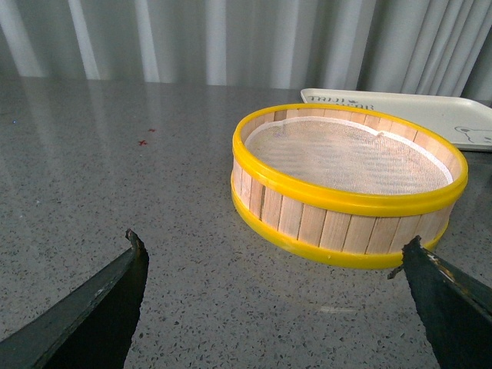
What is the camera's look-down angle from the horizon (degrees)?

31

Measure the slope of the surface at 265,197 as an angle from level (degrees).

87

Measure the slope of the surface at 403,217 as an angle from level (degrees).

85

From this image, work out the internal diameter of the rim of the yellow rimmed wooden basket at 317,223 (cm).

21.1

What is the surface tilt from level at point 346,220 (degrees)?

89

